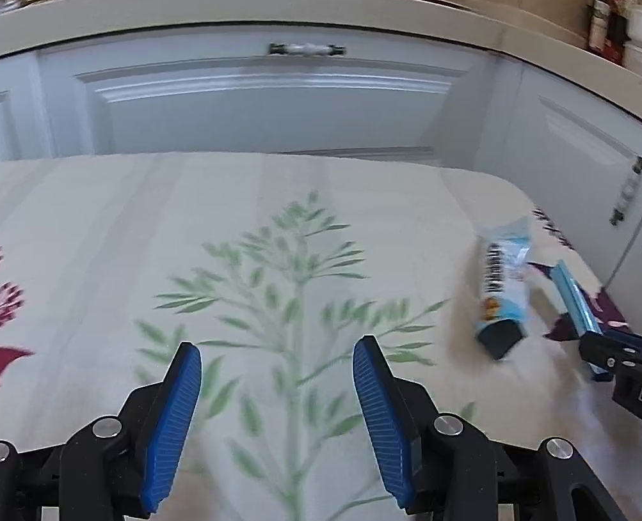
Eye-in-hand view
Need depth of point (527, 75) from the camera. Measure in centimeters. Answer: 61.3 cm.
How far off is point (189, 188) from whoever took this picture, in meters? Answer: 0.319 m.
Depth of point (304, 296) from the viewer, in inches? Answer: 9.2 in.
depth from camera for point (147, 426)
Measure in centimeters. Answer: 7.6 cm.
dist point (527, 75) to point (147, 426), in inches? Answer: 31.2 in.
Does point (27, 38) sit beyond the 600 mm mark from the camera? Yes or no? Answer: No.
